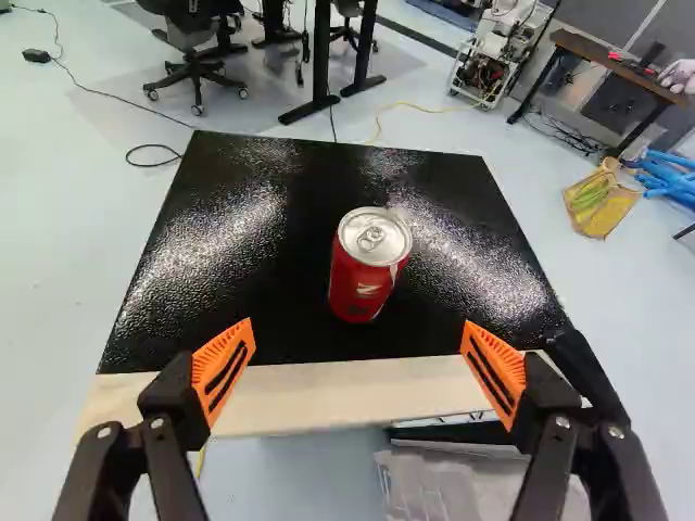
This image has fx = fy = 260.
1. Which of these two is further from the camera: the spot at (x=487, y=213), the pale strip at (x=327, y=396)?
the spot at (x=487, y=213)
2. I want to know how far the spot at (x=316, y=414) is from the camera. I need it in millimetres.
210 mm
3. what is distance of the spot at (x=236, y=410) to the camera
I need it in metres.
0.203 m
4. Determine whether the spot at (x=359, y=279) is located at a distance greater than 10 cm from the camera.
yes
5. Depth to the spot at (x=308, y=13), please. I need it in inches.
117.3 in
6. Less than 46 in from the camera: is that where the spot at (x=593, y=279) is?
no
